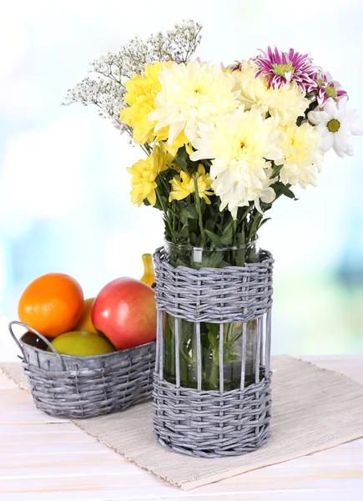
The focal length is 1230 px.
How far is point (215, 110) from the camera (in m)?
1.25
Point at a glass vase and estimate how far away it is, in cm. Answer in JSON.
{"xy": [209, 328], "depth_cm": 135.2}
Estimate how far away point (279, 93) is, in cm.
127.7
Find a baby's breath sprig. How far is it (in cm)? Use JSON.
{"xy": [128, 66], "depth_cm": 136.4}
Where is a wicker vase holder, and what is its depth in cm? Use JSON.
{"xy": [218, 407], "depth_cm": 136.0}
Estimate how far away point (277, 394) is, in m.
1.56
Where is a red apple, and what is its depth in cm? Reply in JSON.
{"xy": [126, 312], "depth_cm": 147.1}
